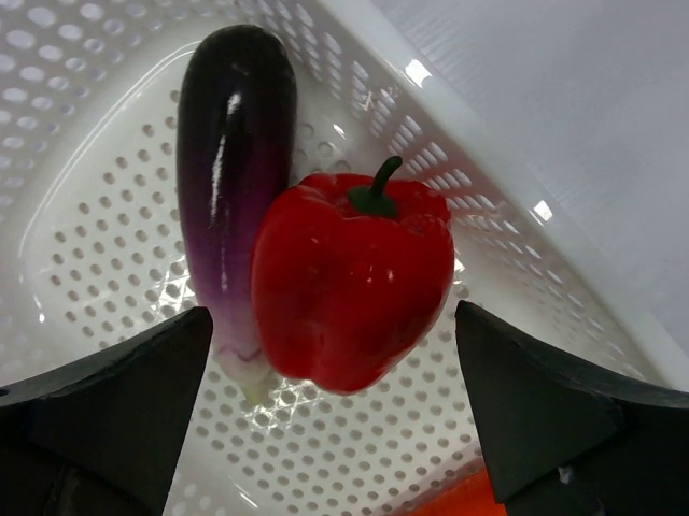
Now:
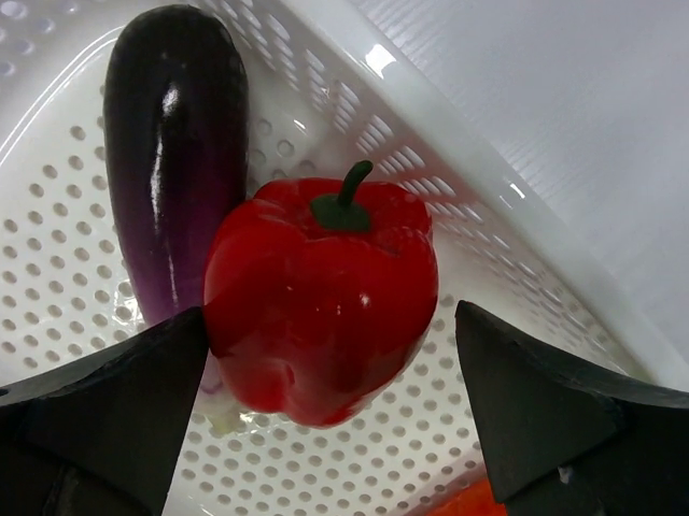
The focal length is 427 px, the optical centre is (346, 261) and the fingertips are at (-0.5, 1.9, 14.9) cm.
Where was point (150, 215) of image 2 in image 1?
[209, 196]
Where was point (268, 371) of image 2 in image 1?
[302, 336]
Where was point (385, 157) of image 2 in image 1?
[413, 156]
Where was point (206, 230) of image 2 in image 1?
[255, 212]
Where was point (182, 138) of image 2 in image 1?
[242, 132]
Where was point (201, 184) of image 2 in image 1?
[255, 172]
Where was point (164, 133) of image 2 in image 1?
[227, 128]
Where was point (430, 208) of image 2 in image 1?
[450, 203]
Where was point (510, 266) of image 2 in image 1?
[520, 253]
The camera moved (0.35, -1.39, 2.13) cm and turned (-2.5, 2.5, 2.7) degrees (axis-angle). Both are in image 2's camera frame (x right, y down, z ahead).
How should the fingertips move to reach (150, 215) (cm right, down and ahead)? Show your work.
In image 1: (209, 196)
Lens distortion: small
Without the rotation = (209, 196) rotated by (2.5, -2.5, -2.7) degrees = (184, 183)
Disparity in x = 184 − 150 = 34 px
Pixels from centre = 184 − 346 = -162 px
Depth = (focal length × move right − pixels from centre × move ahead) / disparity = (427 × 0.35 − (-162) × 2.13) / 34 = (149.45 − (-345.06)) / 34 = 494.51 / 34 = 14.5 cm
Right of the camera = (x − centre x) × depth / focal length = (150 − 346) × 14.5 / 427 = -6.7 cm
Down from the camera = (y − centre y) × depth / focal length = (215 − 261) × 14.5 / 427 = -1.6 cm
Offset = (right, down, depth) − fingertips = (-6.7, -1.6, 14.5) − (-0.5, 1.9, 14.9) = (-6.2, -3.5, -0.4) cm
Is that point where the fingertips would close? no
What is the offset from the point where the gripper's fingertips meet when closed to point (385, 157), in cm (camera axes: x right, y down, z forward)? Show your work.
In image 1: (413, 156)
Lens distortion: small
Without the rotation = (413, 156) rotated by (2.5, -2.5, -2.7) degrees = (389, 134)
Disparity in y = 134 − 157 = -23 px
Pixels from centre = 134 − 261 = -127 px
Depth = (focal length × move down − pixels from centre × move ahead) / disparity = (427 × (-1.39) − (-127) × 2.13) / (-23) = (-593.53 − (-270.51)) / (-23) = -323.02 / (-23) = 14.0 cm
Right of the camera = (x − centre x) × depth / focal length = (385 − 346) × 14.0 / 427 = 1.3 cm
Down from the camera = (y − centre y) × depth / focal length = (157 − 261) × 14.0 / 427 = -3.4 cm
Offset = (right, down, depth) − fingertips = (1.3, -3.4, 14.0) − (-0.5, 1.9, 14.9) = (1.8, -5.3, -0.9) cm
Is that point where the fingertips would close? no
